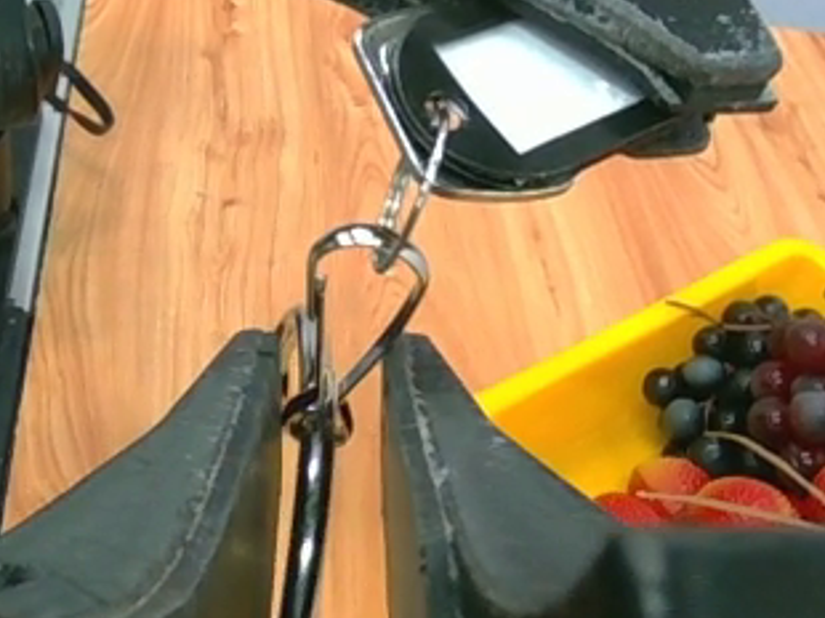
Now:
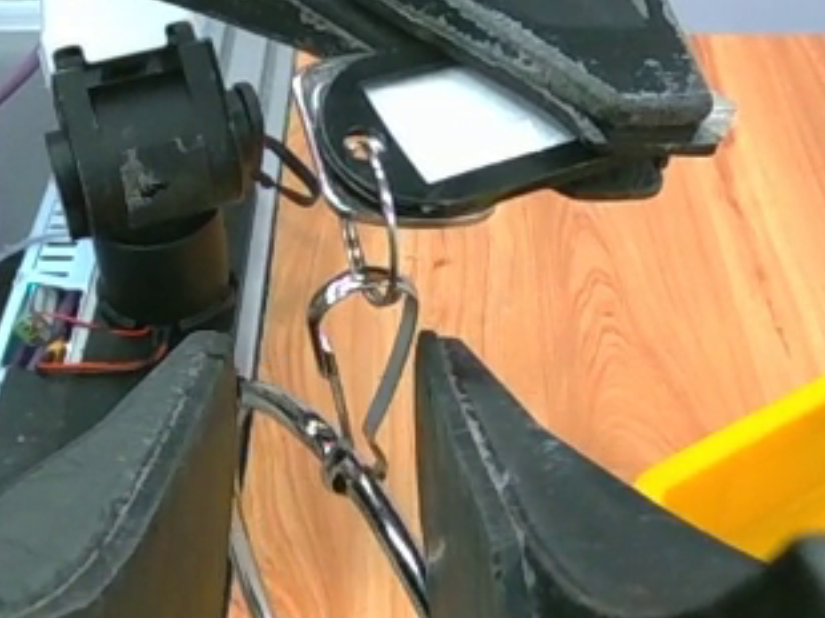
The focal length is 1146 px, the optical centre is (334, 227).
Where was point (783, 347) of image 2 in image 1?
[554, 306]
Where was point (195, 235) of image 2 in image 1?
out of view
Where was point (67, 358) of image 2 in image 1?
out of view
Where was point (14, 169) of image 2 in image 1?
out of view
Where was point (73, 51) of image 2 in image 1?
out of view
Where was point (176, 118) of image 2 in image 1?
out of view
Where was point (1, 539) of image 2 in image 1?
on the gripper
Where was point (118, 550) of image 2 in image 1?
on the gripper
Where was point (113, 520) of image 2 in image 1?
on the gripper
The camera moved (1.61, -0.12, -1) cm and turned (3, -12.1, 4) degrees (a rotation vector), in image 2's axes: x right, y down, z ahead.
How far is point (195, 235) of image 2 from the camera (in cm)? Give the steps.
In image 1: out of view, so can't triangulate
Depth ~ 51.2 cm
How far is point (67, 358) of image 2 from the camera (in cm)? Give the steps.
In image 1: out of view, so can't triangulate
Depth ~ 54.5 cm
